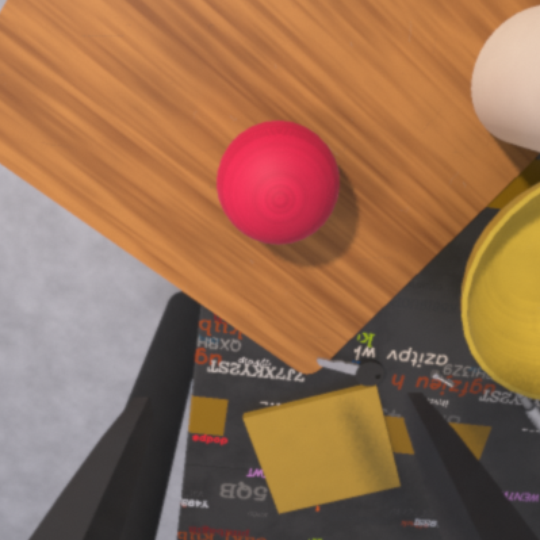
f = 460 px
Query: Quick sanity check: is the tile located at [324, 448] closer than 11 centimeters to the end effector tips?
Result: No
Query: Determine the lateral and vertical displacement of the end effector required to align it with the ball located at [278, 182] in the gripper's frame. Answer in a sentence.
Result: You'd go 0.1 centimeters right and 2.8 centimeters up.
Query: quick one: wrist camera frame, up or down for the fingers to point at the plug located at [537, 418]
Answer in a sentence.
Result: Go down to aim at the plug located at [537, 418].
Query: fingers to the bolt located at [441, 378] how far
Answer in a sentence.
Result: The bolt located at [441, 378] is 26.2 centimeters away.
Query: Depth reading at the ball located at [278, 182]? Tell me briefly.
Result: About 21.6 centimeters.
